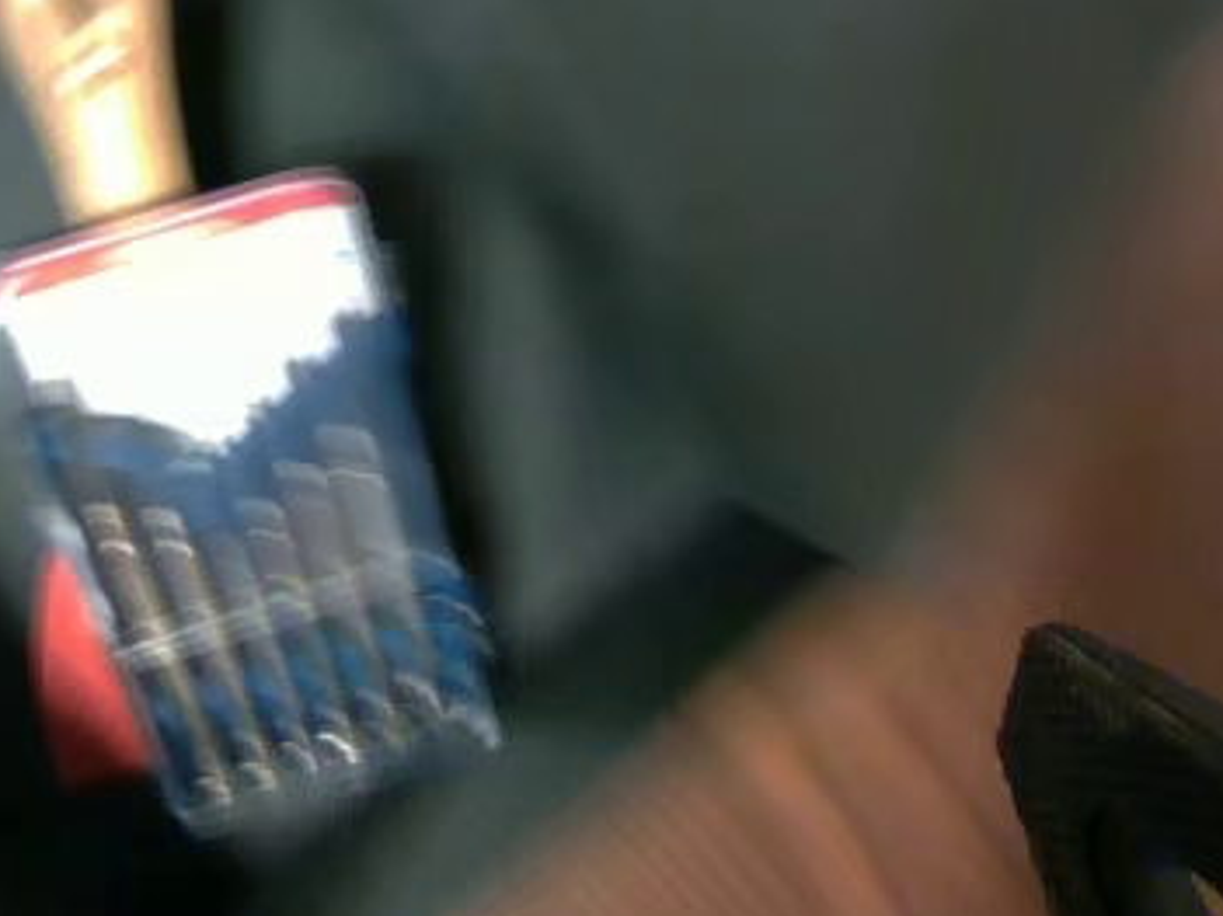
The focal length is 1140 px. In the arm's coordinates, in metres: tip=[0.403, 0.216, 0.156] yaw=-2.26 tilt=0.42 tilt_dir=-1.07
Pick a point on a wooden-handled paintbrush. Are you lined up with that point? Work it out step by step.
Wooden-handled paintbrush: pixel (207, 485)
Going straight down, the gripper lands at: (347, 450)
Offset right in the image ≈ -0.028 m
Offset up in the image ≈ -0.007 m
Image right, in the arm's axes = (cos(yaw), sin(yaw)) = (cos(-2.26), sin(-2.26)) = (-0.636, -0.772)
Image up, in the arm's axes = (-sin(yaw), cos(yaw)) = (0.772, -0.636)
Move = offset right * image right + offset up * image up = -0.028 * (-0.636, -0.772) + (-0.007) * (0.772, -0.636) = (0.012, 0.026) m
Target = tip + move = (0.403, 0.216) + (0.012, 0.026) = (0.415, 0.242) m
Length of the move = sqrt(0.012^2 + 0.026^2) = 0.029 m
Lined up (within 0.02 m)? 0.029 >= 0.02, so no
